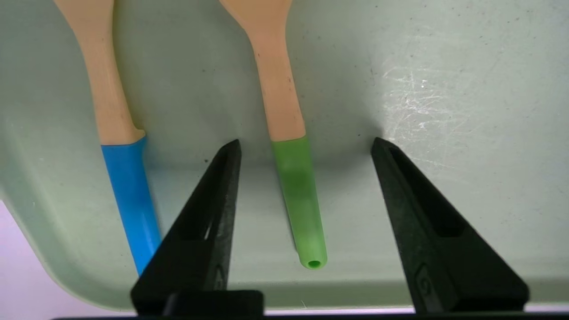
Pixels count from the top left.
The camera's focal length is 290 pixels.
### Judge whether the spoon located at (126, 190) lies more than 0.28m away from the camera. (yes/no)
no

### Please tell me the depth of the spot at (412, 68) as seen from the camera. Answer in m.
The spot at (412, 68) sits about 0.101m away.

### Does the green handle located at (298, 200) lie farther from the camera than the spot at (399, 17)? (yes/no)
yes

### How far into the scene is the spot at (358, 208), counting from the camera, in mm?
Maybe 131mm.

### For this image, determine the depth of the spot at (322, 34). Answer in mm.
Approximately 97mm.

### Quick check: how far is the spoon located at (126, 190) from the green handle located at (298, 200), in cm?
Estimated: 6.9cm.

